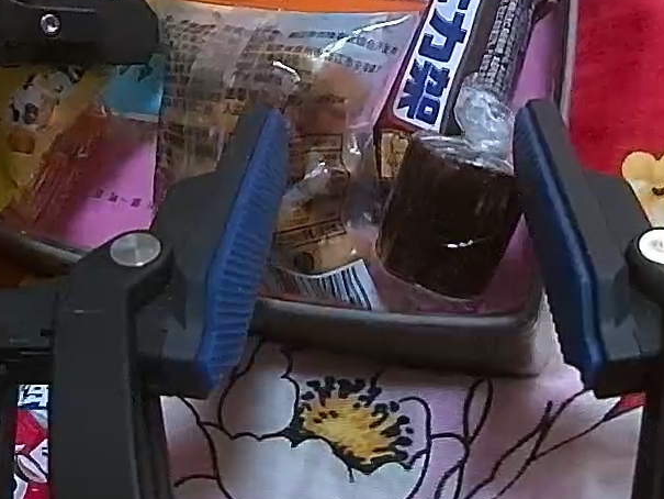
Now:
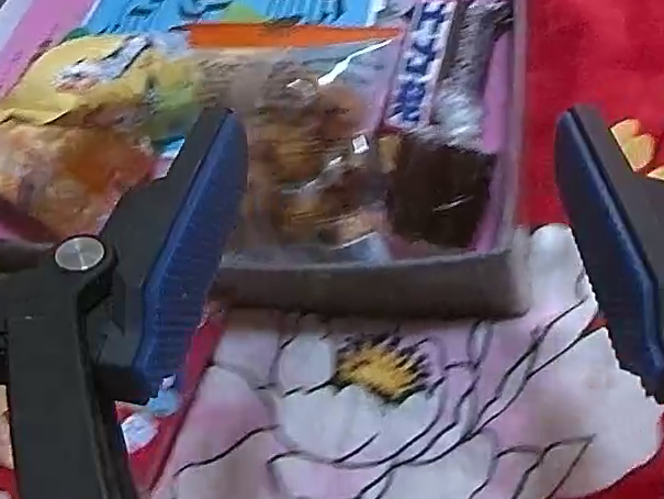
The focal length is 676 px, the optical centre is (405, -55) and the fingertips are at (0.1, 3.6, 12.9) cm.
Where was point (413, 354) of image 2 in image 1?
[392, 413]
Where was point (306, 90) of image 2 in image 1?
[291, 74]
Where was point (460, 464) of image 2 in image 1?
out of view
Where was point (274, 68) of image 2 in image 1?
[255, 38]
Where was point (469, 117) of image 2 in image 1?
[500, 127]
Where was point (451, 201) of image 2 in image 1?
[466, 238]
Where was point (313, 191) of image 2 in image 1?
[291, 202]
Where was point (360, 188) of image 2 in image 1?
[349, 197]
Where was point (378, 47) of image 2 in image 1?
[389, 24]
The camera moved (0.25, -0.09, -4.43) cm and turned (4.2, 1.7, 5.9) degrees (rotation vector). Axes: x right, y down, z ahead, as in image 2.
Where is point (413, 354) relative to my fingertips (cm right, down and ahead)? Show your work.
Same point in image 1: (392, 413)
Lens distortion: too large to triangulate
Estimated depth ~ 15.5 cm
Right of the camera ~ 0.2 cm
Down from the camera ~ 10.8 cm
Offset = (right, down, depth) - fingertips = (0.2, 10.8, 15.5) - (0.1, 3.6, 12.9) = (0.1, 7.2, 2.6) cm
Between the fingers? no
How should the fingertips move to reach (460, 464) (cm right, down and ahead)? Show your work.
Same point in image 1: out of view, so can't triangulate
Estimated depth ~ 12.7 cm
Right of the camera ~ 1.3 cm
Down from the camera ~ 12.5 cm
Offset = (right, down, depth) - fingertips = (1.3, 12.5, 12.7) - (0.1, 3.6, 12.9) = (1.2, 8.9, -0.2) cm
Between the fingers? no
